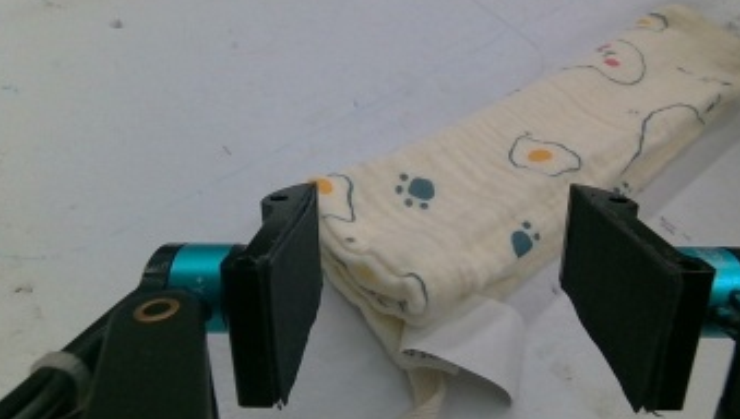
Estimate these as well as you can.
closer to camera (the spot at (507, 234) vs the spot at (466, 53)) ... spot at (507, 234)
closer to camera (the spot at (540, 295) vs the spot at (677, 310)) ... spot at (677, 310)
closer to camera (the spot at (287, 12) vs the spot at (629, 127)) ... spot at (629, 127)
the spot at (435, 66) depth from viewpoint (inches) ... 10.2
